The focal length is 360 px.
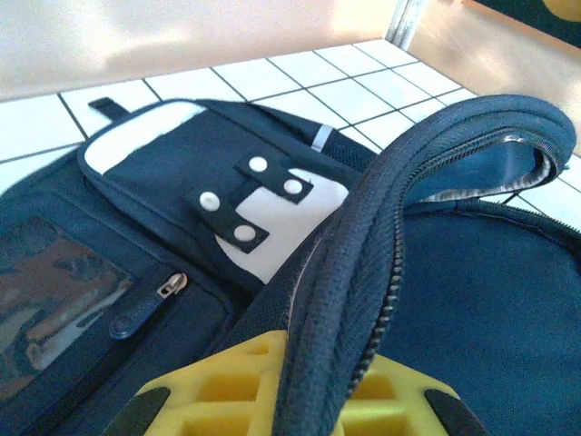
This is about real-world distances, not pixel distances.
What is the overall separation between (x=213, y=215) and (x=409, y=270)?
12.8cm

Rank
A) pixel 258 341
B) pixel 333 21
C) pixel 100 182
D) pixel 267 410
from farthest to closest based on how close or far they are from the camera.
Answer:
1. pixel 333 21
2. pixel 100 182
3. pixel 258 341
4. pixel 267 410

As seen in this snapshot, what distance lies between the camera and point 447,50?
0.693 m

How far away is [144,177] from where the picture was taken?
0.831ft

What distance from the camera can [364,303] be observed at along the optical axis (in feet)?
0.208

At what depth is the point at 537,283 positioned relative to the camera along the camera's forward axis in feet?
0.669

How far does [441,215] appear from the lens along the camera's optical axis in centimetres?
23.2

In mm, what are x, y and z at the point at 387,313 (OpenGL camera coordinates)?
(18, -17, -65)

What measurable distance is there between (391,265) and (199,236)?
7.08 inches

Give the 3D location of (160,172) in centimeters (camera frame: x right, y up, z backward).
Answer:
(-9.3, 3.5, -26.0)

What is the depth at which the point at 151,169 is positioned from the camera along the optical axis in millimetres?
260

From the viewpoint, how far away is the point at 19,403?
16.2 cm

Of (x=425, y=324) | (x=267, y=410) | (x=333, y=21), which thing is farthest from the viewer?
(x=333, y=21)

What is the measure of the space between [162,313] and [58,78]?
378 millimetres

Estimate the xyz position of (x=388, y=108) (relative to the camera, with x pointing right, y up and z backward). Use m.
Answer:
(0.150, 0.166, -0.534)

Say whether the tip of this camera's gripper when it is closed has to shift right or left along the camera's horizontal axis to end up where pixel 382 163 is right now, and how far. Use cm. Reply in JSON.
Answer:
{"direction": "right", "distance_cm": 1.9}

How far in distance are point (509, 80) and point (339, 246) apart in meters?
0.727

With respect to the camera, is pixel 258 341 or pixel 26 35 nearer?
pixel 258 341

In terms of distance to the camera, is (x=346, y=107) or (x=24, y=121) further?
(x=346, y=107)

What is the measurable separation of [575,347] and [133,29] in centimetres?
52.5

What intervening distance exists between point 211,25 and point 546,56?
20.99 inches

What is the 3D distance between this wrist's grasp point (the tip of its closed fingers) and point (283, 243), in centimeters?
14.7

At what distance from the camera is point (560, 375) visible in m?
0.168

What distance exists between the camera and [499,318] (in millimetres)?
187

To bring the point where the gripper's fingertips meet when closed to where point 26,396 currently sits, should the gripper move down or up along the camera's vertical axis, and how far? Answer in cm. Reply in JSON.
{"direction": "down", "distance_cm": 4.7}

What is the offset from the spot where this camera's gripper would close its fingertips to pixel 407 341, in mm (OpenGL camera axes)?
(56, -25, -79)

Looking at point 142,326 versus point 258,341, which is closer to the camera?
point 258,341
